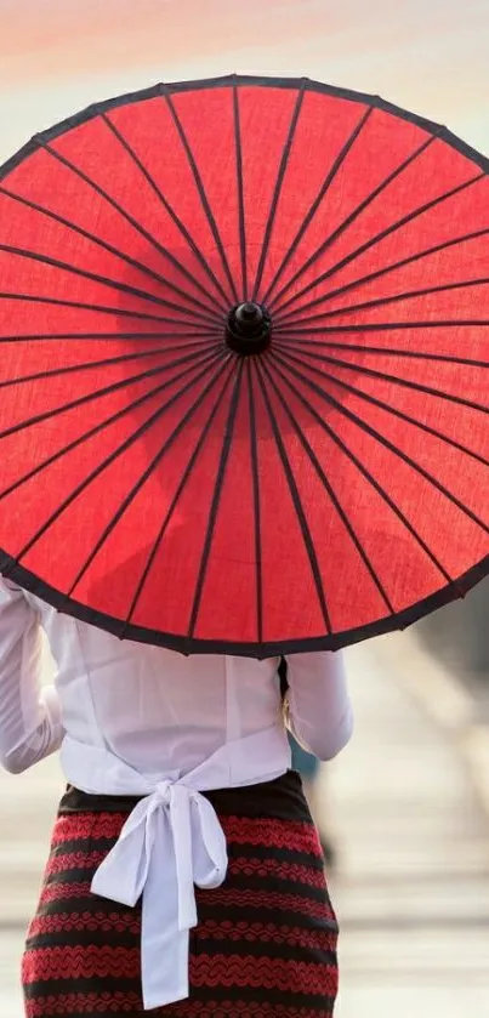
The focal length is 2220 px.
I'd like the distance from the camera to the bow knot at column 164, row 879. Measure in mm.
2921 mm.
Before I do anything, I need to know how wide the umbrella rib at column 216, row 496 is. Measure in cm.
0.7 cm.
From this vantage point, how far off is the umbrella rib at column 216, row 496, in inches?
106.7 in.
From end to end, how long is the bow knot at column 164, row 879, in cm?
29.4 cm.
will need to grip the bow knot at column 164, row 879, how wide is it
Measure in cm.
16.6 cm.
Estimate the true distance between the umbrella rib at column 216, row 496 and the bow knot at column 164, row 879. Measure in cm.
54.9 cm.
